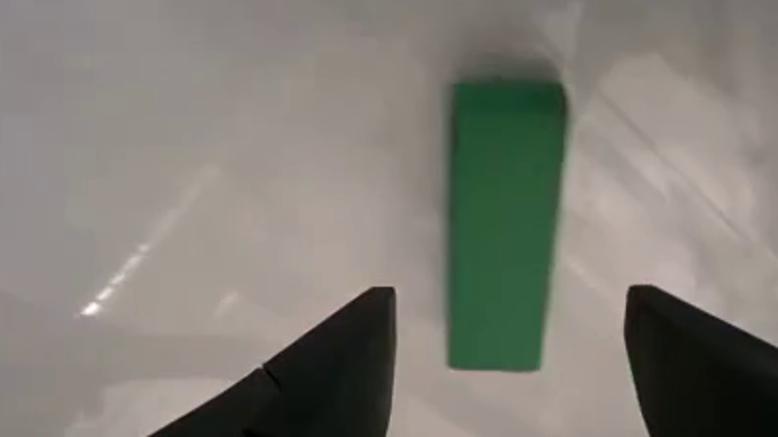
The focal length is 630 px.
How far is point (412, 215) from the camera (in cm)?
16.0
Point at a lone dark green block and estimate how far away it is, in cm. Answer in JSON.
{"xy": [505, 229], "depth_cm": 14.5}
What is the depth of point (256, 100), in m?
0.146
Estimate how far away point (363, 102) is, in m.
0.144
